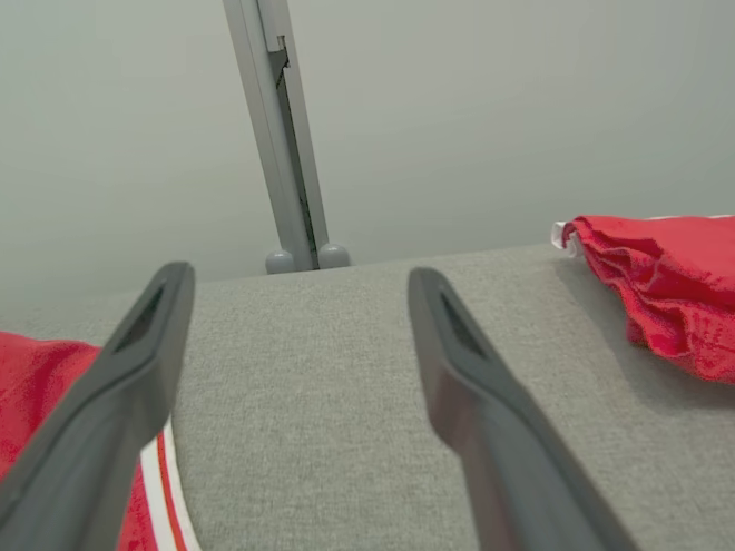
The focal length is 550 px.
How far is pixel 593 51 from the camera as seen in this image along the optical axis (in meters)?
0.57

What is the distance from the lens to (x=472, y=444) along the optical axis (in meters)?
0.08

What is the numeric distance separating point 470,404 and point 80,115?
661 millimetres

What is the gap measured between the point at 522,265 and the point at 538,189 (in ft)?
0.99

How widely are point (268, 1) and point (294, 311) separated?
37.2cm

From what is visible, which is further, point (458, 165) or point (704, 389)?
point (458, 165)

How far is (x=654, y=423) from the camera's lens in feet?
0.78

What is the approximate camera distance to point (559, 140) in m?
0.62

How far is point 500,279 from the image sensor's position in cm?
35.8

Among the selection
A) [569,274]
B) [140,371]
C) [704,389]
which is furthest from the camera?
[569,274]

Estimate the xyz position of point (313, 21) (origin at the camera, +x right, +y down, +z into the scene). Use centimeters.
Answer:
(-5.7, -27.0, 55.5)

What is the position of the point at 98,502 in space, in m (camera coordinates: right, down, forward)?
(-0.033, 0.028, 0.063)

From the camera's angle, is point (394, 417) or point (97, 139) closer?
point (394, 417)

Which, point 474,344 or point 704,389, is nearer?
point 474,344

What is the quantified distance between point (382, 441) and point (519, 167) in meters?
0.47

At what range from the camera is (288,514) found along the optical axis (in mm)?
213

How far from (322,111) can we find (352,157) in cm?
6.4

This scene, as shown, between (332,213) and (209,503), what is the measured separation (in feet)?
1.56

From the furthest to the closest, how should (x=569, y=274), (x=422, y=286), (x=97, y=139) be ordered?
(x=97, y=139) → (x=569, y=274) → (x=422, y=286)

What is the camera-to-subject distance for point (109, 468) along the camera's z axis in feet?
0.22

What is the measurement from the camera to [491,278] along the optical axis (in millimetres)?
363

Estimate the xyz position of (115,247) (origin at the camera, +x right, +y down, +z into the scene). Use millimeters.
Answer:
(-335, -38, 684)

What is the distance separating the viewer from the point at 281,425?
0.837 ft
